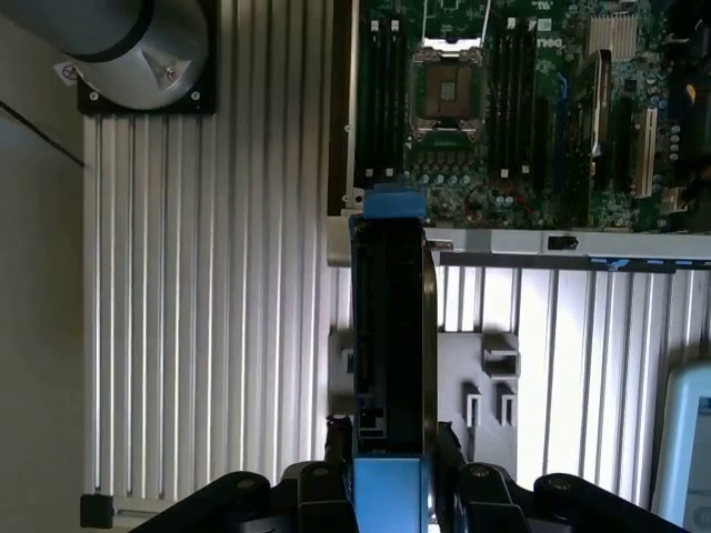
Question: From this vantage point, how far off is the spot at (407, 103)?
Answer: about 45 centimetres

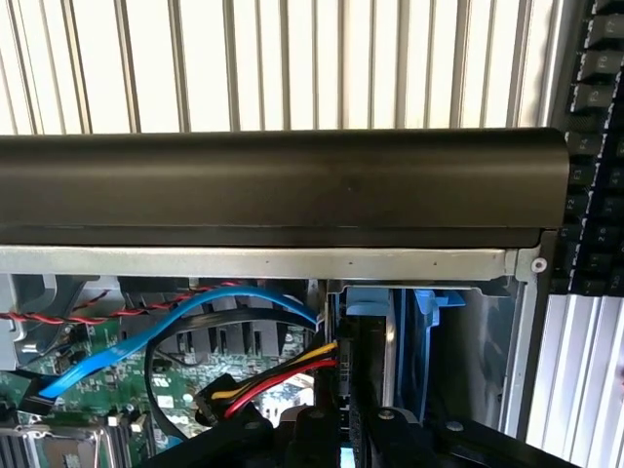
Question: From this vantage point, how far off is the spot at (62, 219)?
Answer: about 13 centimetres

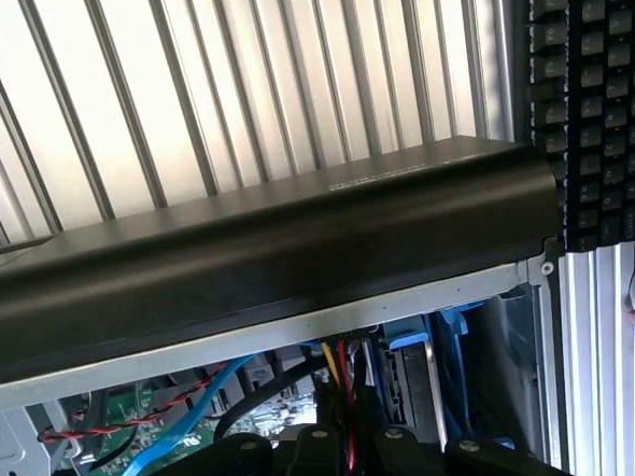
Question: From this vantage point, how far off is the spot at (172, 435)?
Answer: about 20 centimetres

